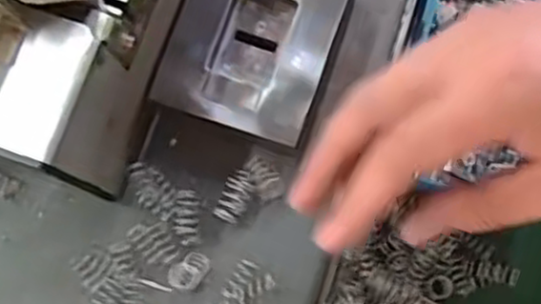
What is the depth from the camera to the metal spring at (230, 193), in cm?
31.5
